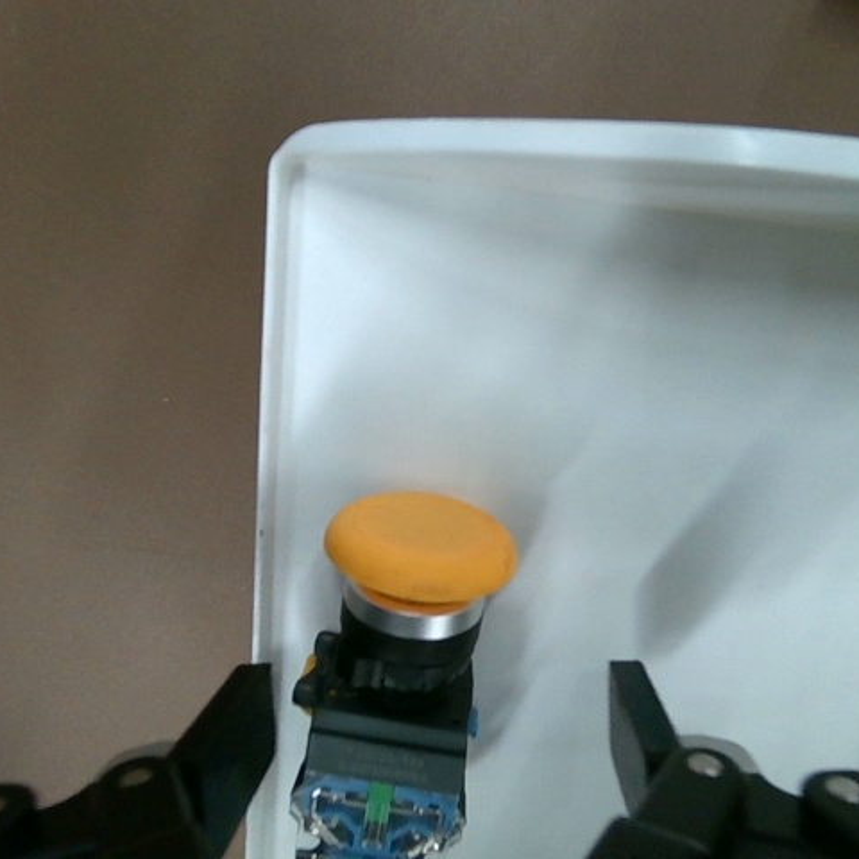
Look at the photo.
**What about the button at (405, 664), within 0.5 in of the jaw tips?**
No.

